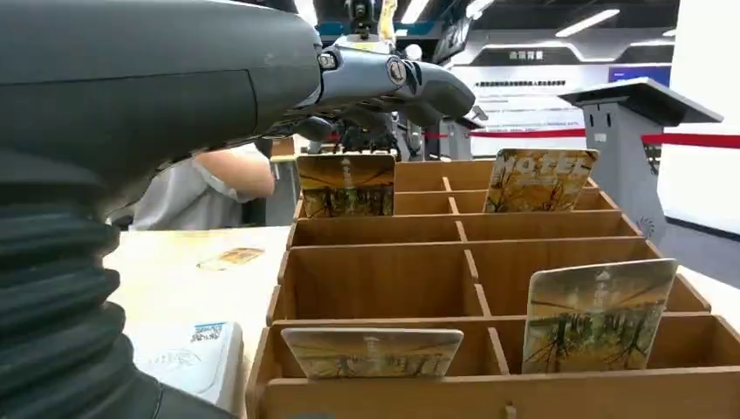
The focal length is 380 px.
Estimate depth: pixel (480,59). 548.5 cm
